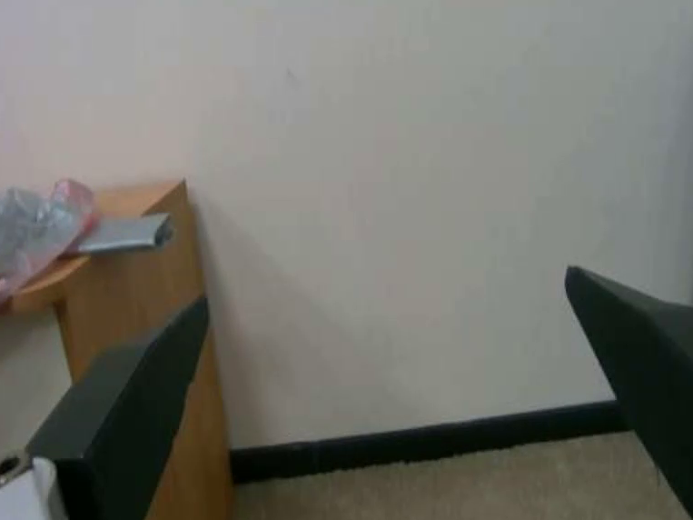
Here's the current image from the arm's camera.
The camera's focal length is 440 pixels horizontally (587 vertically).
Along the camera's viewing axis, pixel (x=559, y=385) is 78.7 cm out.
